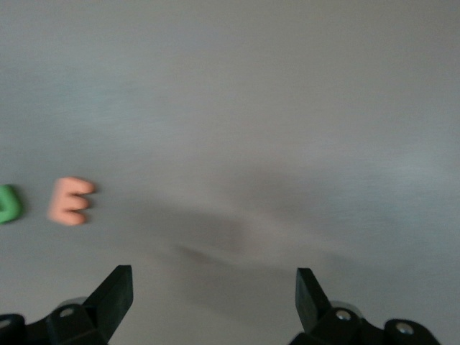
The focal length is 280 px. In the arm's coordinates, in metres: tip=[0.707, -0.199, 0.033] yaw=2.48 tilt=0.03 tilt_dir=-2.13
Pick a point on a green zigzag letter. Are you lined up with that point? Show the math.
Green zigzag letter: pixel (10, 204)
Going straight down, the gripper lands at: (218, 257)
Offset right in the picture ≈ -0.148 m
Offset up in the picture ≈ 0.042 m
Picture right, in the arm's axes = (cos(yaw), sin(yaw)) = (cos(2.48), sin(2.48)) = (-0.789, 0.614)
Picture up, in the arm's axes = (-sin(yaw), cos(yaw)) = (-0.614, -0.789)
Move = offset right * picture right + offset up * picture up = -0.148 * (-0.789, 0.614) + 0.042 * (-0.614, -0.789) = (0.091, -0.124) m
New position = tip + move = (0.707, -0.199) + (0.091, -0.124) = (0.798, -0.323) m
Length of the move = sqrt(0.091^2 + (-0.124)^2) = 0.154 m
Lined up (within 0.02 m)? 0.154 >= 0.02, so no
